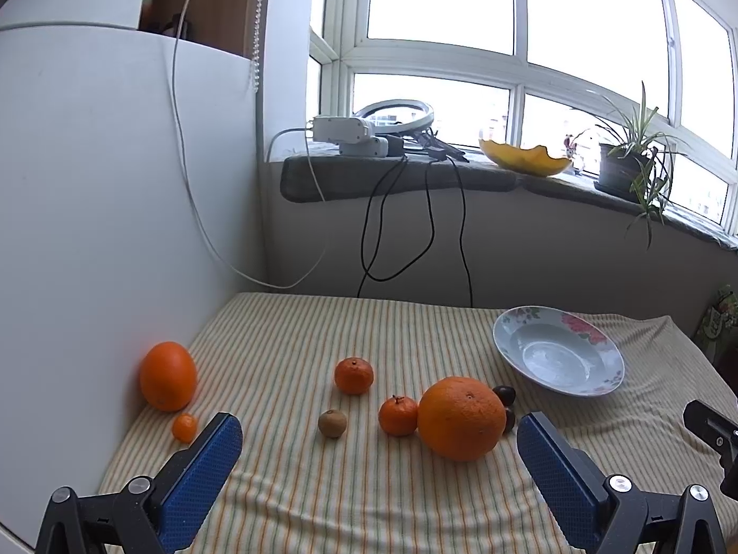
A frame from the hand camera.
Estimate the tiny orange fruit at 352,375's real width, not how big it looks in the image.
Answer: 0.039 m.
For the tiny orange fruit at 352,375 and the floral plate, whose distance to the camera is larger?
Answer: The floral plate.
need distance the floral plate at 547,344 to the small brown fruit at 332,421
Answer: 0.298 m.
